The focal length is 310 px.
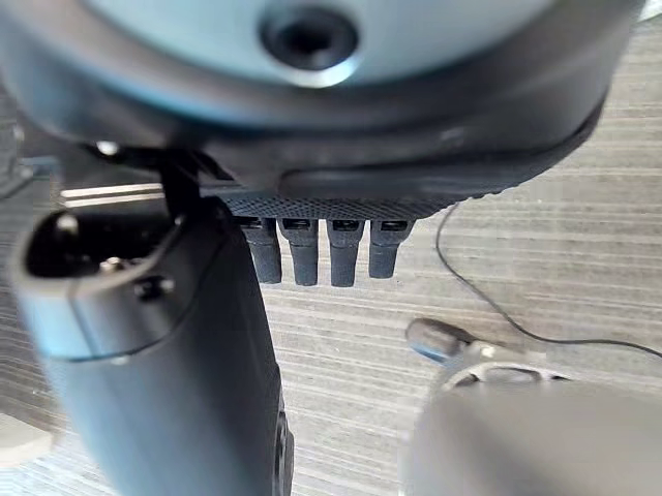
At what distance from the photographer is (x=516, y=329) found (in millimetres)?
524

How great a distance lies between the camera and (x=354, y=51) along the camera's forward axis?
0.043m

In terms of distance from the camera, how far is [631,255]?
471 mm

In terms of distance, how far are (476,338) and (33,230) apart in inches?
23.33

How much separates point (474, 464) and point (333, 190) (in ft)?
0.627

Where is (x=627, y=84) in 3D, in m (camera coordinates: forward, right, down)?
(0.469, 0.453, -0.267)

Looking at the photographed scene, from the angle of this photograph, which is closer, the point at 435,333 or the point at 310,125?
the point at 310,125

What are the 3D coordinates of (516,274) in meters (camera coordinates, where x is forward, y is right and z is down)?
(0.526, 0.313, 0.026)

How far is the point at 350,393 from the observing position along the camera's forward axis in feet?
1.980

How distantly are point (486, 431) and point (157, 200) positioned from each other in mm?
229

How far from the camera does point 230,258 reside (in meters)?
0.065

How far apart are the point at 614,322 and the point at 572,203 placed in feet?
0.643

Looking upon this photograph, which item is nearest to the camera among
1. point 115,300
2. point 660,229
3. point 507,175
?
point 115,300

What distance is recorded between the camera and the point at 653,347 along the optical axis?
462mm

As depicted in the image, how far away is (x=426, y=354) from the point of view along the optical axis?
56.2cm

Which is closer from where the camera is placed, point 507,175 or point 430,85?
point 430,85

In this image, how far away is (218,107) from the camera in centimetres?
4.5

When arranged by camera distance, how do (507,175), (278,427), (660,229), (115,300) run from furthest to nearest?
(660,229), (278,427), (507,175), (115,300)

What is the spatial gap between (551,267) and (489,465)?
1.456ft

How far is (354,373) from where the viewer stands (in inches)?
23.77

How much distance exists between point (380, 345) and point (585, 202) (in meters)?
0.413

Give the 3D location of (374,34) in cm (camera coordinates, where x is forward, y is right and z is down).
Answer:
(4.0, 0.6, -2.9)

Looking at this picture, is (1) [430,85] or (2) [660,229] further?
(2) [660,229]
